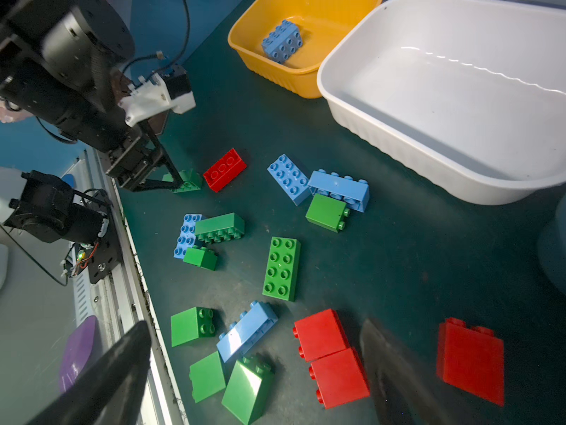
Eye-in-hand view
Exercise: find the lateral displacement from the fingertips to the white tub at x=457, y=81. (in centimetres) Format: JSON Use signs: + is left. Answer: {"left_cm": -25}
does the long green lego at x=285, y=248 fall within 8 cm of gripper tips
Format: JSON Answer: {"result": false}
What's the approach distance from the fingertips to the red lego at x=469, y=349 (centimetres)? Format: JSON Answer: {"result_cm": 4}
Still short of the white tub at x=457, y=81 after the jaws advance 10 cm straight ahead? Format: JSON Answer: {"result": true}
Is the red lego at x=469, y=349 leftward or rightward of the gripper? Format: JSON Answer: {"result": "right"}
